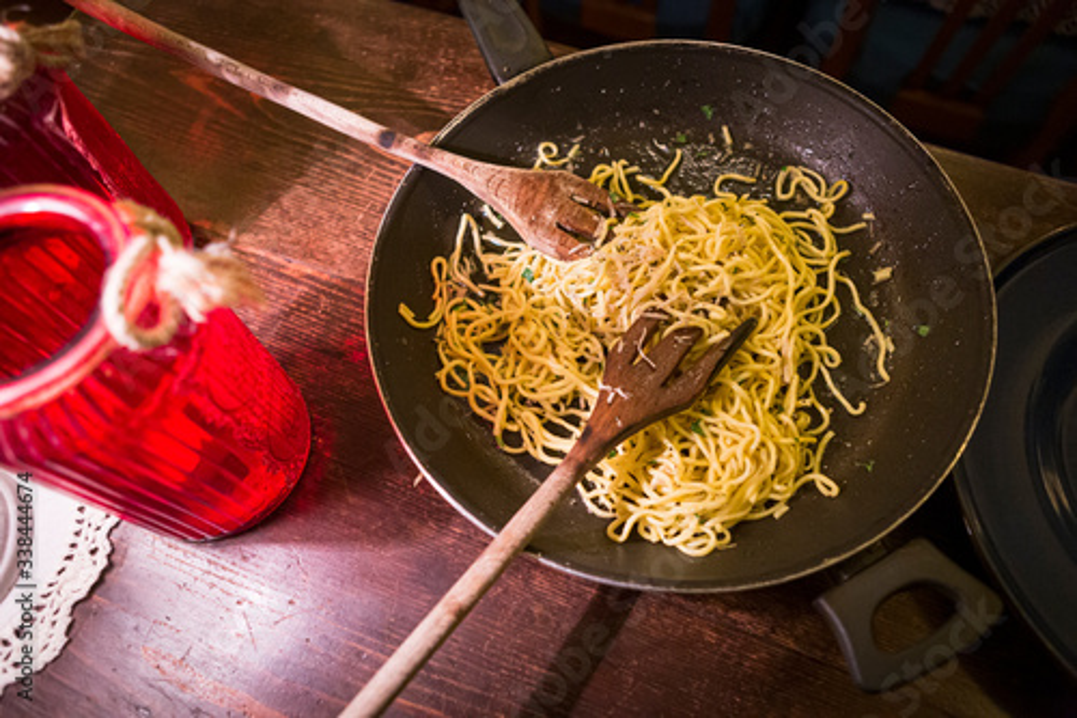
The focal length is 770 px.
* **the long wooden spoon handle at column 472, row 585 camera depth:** 30.1 cm
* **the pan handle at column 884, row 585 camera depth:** 33.1 cm
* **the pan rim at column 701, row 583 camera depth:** 32.3 cm
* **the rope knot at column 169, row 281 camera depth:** 24.3 cm
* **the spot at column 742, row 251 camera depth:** 44.6 cm
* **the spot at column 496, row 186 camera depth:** 40.4 cm
